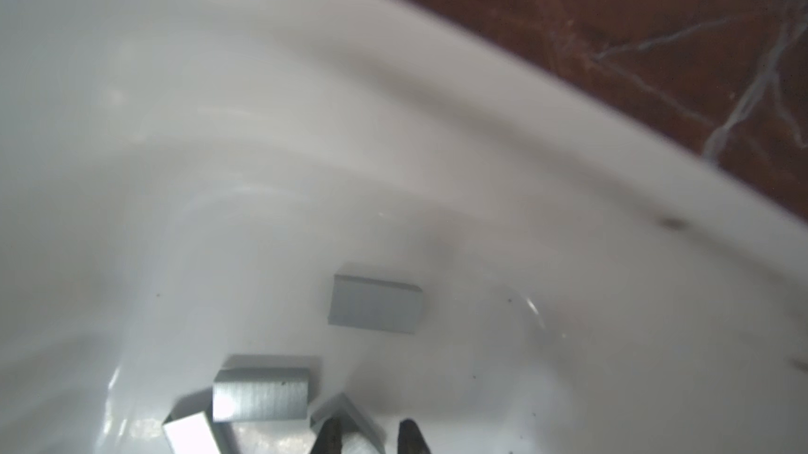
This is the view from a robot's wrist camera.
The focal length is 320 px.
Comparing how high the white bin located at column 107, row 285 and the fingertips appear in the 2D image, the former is higher.
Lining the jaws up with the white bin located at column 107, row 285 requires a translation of 6.5 cm left and 4.4 cm up.
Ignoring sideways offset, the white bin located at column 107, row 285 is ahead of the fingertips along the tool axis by 0.8 cm.
